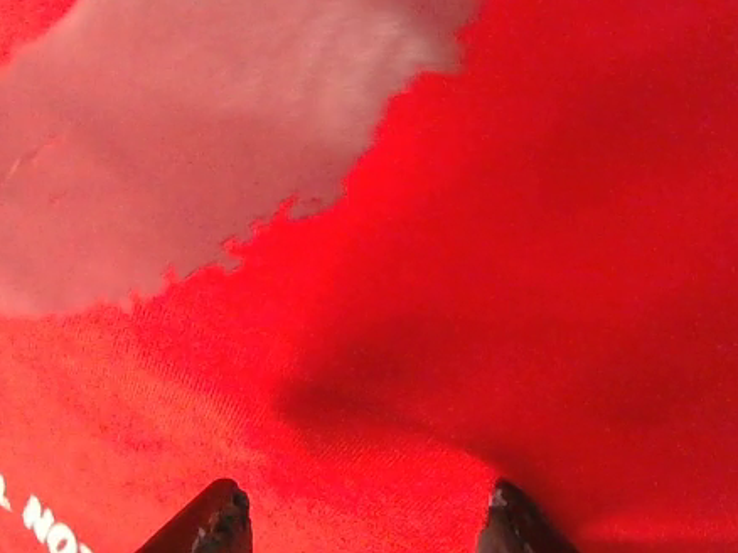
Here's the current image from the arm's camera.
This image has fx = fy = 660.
between the spot at (x=93, y=186) and the spot at (x=610, y=260) which is further from camera
Answer: the spot at (x=93, y=186)
depth from camera for the spot at (x=196, y=108)
Answer: roughly 8.1 cm
Compute the depth of the spot at (x=288, y=88) in camera coordinates.
Answer: roughly 7.5 cm
